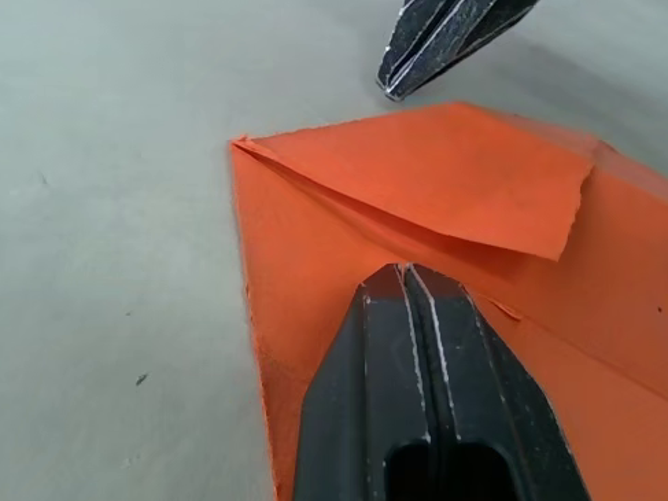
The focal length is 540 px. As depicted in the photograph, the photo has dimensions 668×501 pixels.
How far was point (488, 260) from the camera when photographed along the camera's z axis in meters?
0.110

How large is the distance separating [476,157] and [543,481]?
0.084 metres

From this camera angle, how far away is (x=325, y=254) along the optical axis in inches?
4.15

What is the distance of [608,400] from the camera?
0.096 m

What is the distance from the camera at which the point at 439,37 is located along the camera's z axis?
0.128 m

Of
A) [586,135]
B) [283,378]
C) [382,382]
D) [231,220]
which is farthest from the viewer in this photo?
[586,135]

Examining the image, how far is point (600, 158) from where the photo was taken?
13.2 cm

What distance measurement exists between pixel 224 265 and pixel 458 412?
0.060 m

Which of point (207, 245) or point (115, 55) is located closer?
point (207, 245)

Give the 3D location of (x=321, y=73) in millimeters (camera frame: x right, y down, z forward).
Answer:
(-3, -50, 153)

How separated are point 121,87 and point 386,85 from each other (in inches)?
2.65

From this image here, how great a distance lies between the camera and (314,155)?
121 millimetres

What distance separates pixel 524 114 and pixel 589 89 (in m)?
0.030

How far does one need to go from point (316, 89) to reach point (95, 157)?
5.9 centimetres

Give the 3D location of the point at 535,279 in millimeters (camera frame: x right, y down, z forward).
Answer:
(41, 6, 109)

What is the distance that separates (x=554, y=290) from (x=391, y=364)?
5.7cm

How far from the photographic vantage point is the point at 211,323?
3.79 inches

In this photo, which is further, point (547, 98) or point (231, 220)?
point (547, 98)

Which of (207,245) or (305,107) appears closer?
(207,245)

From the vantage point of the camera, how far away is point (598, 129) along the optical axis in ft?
0.512

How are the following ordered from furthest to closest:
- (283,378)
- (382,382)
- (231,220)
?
(231,220), (283,378), (382,382)

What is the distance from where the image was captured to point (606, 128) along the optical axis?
0.515ft

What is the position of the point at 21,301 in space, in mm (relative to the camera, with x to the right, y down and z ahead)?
(-57, 9, 100)
